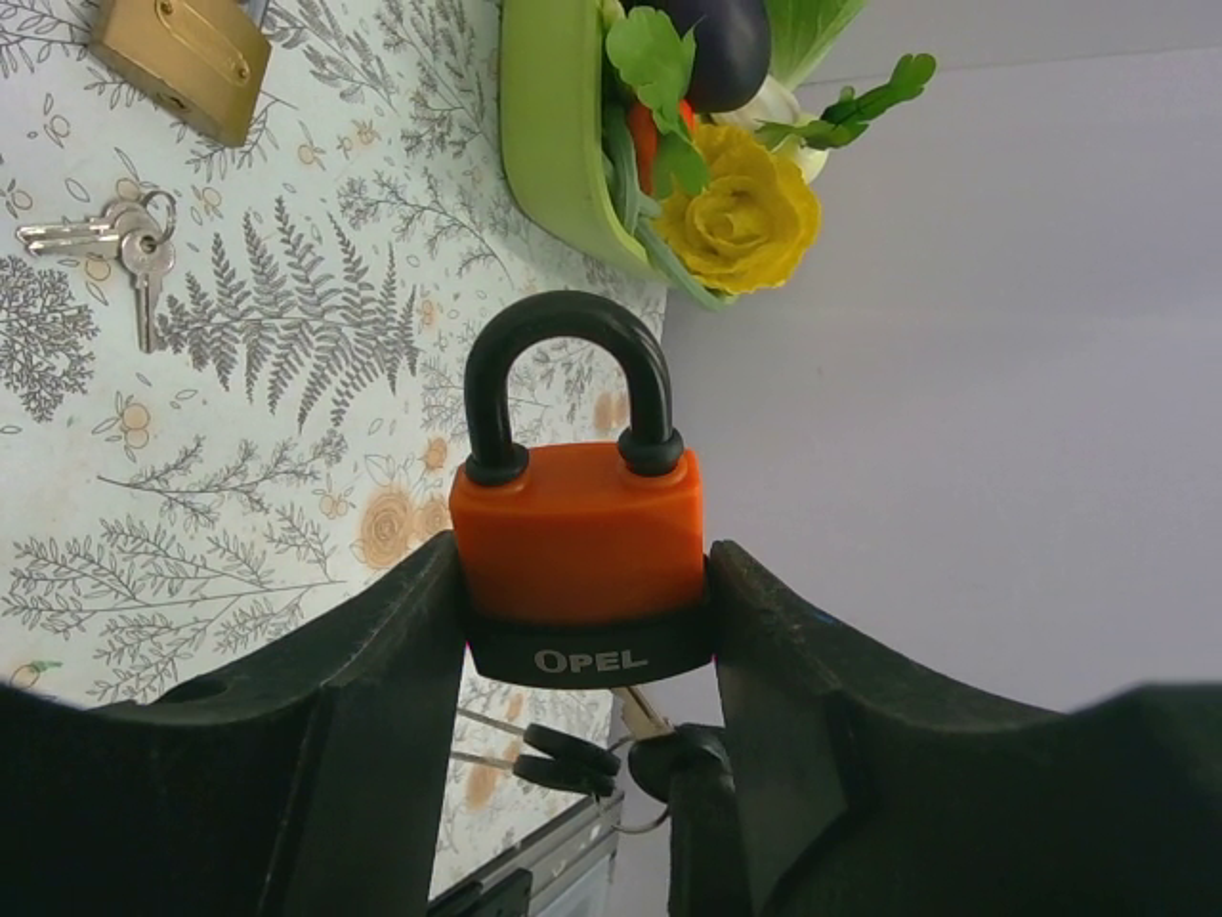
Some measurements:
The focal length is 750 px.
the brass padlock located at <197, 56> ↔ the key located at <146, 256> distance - 2.9 inches
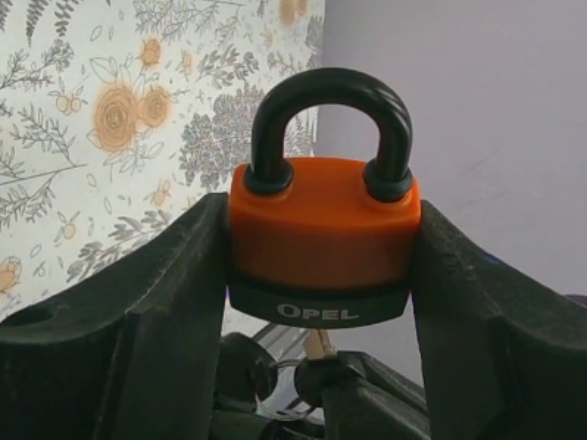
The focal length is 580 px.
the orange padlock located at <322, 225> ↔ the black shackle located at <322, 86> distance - 1.3 inches
